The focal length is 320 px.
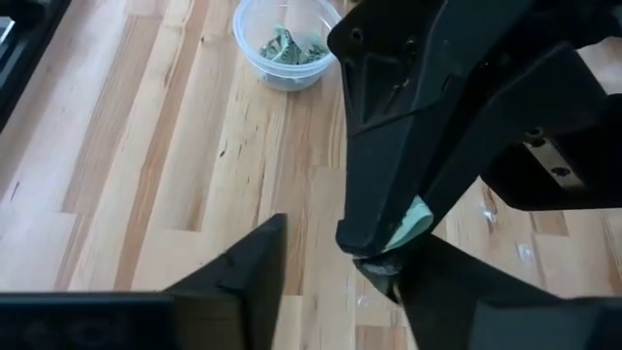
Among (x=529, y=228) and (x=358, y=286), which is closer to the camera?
(x=358, y=286)

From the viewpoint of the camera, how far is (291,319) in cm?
24.9

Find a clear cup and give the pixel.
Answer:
(283,44)

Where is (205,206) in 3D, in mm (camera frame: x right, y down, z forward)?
(-94, 25, 273)

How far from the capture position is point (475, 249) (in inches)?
11.60

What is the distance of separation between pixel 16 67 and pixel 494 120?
0.383 m

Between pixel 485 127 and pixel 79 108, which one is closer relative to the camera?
pixel 485 127

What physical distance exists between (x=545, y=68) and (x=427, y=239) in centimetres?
5.6

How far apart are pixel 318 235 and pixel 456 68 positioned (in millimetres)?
216

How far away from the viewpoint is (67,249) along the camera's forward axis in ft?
0.799

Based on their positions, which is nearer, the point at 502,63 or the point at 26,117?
the point at 502,63

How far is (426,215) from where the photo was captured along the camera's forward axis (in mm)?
77

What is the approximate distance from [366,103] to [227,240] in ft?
0.676

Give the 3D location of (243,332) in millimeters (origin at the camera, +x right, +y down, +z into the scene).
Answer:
(-14, 30, 61)

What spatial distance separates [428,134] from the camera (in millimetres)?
77

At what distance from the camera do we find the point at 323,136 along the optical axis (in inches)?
12.52

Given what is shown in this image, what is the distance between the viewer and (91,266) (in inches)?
9.51

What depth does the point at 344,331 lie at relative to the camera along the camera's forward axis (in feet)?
0.823
